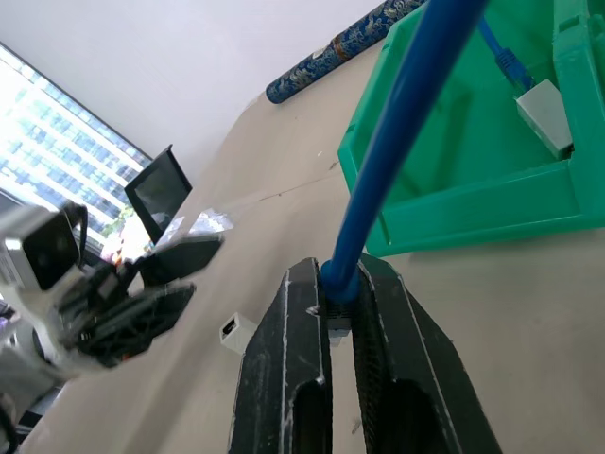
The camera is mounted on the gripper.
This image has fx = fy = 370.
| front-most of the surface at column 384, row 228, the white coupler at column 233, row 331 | surface at column 384, row 228 |
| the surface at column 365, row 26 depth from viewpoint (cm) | 53.1 |
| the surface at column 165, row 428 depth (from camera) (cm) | 29.5 |
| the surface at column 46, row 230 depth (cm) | 22.6 |
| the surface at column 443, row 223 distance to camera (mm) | 172 |
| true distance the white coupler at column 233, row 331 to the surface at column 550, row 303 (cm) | 20.0 |
